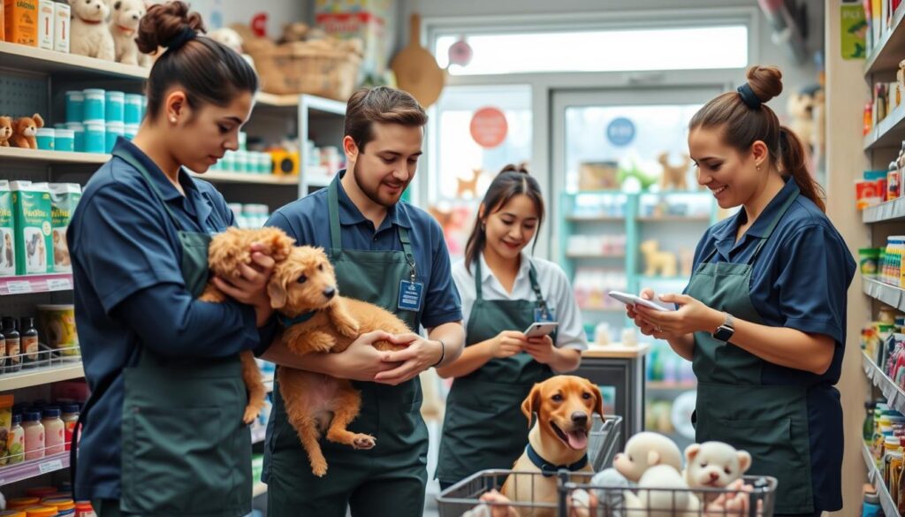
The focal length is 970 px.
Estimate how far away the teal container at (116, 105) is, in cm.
401.6
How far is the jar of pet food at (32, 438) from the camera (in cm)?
350.4
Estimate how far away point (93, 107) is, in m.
3.93
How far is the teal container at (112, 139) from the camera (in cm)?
400.4
